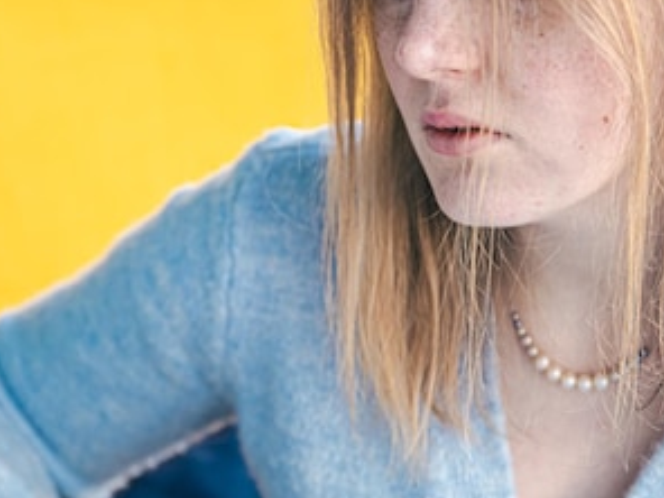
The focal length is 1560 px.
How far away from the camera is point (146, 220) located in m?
1.17

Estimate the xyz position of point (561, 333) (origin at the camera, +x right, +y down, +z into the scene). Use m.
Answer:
(0.16, 0.06, 1.06)

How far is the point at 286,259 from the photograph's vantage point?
1123 mm

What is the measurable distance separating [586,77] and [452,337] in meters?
0.24

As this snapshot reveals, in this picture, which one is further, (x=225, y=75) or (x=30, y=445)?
(x=225, y=75)

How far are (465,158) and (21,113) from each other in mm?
738

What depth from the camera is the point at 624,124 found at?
2.96 feet

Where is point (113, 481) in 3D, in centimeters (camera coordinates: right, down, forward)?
(-17, 18, 119)

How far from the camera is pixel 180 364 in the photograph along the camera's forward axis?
1140mm

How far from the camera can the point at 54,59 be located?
155 cm

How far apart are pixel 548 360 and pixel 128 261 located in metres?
0.31

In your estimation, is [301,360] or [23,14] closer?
[301,360]

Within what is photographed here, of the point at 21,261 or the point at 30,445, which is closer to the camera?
the point at 30,445

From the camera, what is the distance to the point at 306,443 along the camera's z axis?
1090 mm

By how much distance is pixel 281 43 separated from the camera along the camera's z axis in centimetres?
169

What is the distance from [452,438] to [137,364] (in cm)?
24

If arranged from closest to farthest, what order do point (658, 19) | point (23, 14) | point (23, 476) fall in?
1. point (658, 19)
2. point (23, 476)
3. point (23, 14)

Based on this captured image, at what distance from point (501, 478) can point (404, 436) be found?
7cm

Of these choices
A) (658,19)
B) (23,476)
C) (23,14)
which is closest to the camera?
(658,19)

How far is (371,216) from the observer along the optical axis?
1052mm

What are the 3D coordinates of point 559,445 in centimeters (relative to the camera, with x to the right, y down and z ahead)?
(15, 13, 105)

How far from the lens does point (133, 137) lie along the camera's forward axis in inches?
62.8

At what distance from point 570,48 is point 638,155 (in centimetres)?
8
